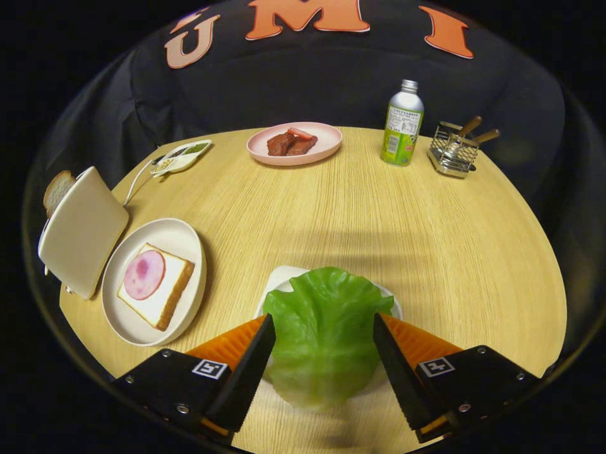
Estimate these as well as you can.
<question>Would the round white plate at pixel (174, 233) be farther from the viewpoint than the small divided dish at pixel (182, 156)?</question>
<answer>Nope</answer>
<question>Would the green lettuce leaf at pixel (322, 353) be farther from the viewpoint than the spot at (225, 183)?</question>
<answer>Nope</answer>
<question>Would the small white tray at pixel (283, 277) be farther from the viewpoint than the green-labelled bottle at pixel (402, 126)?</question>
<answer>Nope</answer>
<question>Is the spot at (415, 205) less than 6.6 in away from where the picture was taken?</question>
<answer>Nope</answer>
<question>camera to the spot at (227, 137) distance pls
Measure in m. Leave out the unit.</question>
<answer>0.552</answer>
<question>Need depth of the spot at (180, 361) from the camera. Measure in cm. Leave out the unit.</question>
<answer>6.4</answer>
